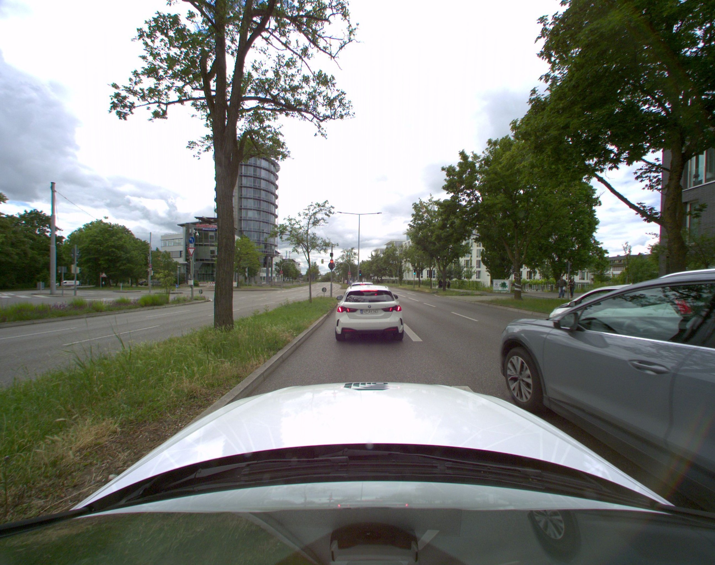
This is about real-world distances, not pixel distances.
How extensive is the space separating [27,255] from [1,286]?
8770mm

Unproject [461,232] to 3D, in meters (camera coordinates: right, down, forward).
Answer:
(7.18, -3.45, 19.38)

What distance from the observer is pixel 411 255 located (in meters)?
38.5

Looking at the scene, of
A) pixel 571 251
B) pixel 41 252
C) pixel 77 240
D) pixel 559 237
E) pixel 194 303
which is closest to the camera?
pixel 194 303

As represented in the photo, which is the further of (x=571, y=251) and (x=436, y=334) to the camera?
(x=571, y=251)

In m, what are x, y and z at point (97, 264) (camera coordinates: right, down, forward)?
(-46.77, -2.80, 47.25)

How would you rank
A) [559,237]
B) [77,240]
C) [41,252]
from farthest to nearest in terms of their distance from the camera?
1. [41,252]
2. [77,240]
3. [559,237]

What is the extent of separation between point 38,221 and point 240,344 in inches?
3488

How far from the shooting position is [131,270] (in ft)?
160

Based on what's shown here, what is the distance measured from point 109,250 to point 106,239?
9.37 ft

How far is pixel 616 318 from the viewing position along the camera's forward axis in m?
2.17

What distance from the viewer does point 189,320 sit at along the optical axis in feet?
37.1

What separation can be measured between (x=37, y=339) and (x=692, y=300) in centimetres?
1321

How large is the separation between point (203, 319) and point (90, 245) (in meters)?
51.0

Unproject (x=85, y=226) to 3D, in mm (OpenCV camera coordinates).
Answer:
(-56807, -10997, 54919)

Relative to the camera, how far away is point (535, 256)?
29.4 metres

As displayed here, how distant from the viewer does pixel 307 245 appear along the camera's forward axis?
1587cm

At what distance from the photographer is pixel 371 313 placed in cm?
670

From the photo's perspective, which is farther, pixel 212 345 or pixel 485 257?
pixel 485 257

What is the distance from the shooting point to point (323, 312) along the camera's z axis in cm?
1201

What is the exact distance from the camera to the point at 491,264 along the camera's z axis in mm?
32522

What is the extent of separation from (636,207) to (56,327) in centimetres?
2156

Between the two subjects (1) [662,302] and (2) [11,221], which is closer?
(1) [662,302]
